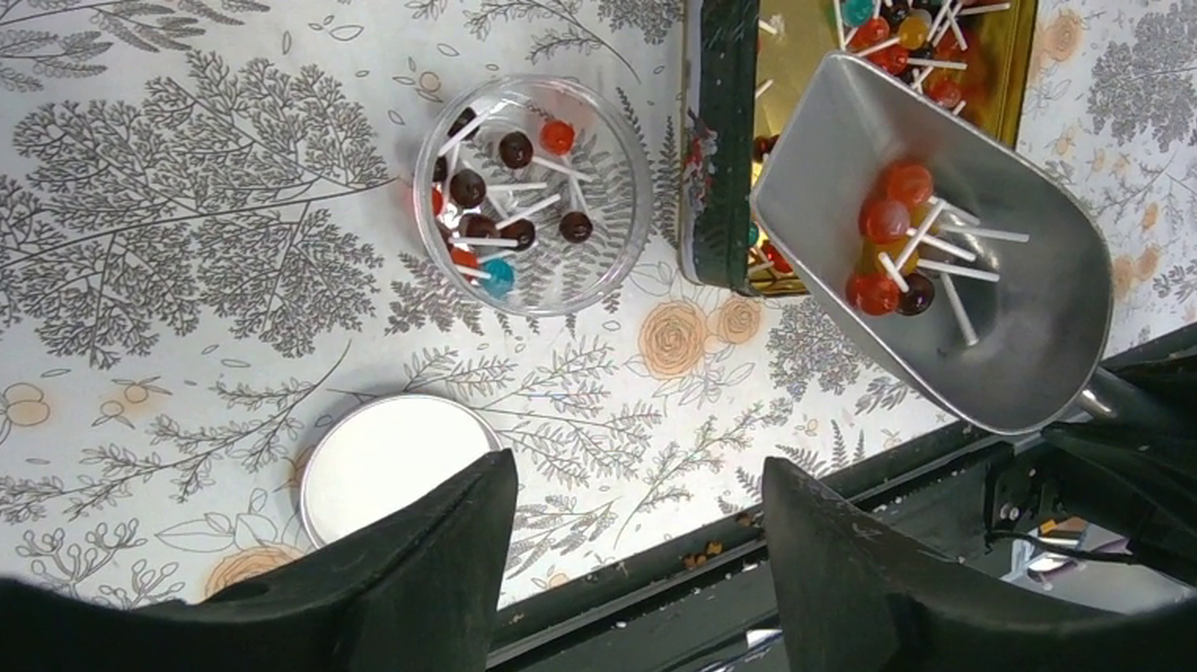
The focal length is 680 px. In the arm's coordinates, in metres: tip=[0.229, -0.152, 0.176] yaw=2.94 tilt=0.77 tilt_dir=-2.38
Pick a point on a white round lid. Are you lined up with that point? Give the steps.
White round lid: at (409, 438)
Where the gripper would land if it went straight down: (451, 338)
Offset right in the picture ≈ -0.022 m
Offset up in the picture ≈ -0.041 m
Picture right, in the arm's axes = (cos(yaw), sin(yaw)) = (cos(2.94), sin(2.94)) = (-0.980, 0.200)
Picture up, in the arm's axes = (-sin(yaw), cos(yaw)) = (-0.200, -0.980)
Move = offset right × picture right + offset up × picture up = -0.022 × (-0.980, 0.200) + (-0.041) × (-0.200, -0.980) = (0.030, 0.036) m
New position = tip + move = (0.229, -0.152) + (0.030, 0.036) = (0.259, -0.116) m
Length of the move = √(0.030² + 0.036²) = 0.047 m
Lined up (within 0.02 m)? 0.047 ≥ 0.02, so no
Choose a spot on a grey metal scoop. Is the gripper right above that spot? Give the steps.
Grey metal scoop: at (1006, 383)
Where the gripper would land if it went straight down: (451, 338)
Offset right in the picture ≈ 0.157 m
Offset up in the picture ≈ -0.004 m
Picture right, in the arm's axes = (cos(yaw), sin(yaw)) = (cos(2.94), sin(2.94)) = (-0.980, 0.200)
Picture up, in the arm's axes = (-sin(yaw), cos(yaw)) = (-0.200, -0.980)
Move = offset right × picture right + offset up × picture up = 0.157 × (-0.980, 0.200) + (-0.004) × (-0.200, -0.980) = (-0.153, 0.035) m
New position = tip + move = (0.229, -0.152) + (-0.153, 0.035) = (0.076, -0.117) m
Length of the move = √((-0.153)² + 0.035²) = 0.157 m
Lined up (within 0.02 m)? 0.157 ≥ 0.02, so no
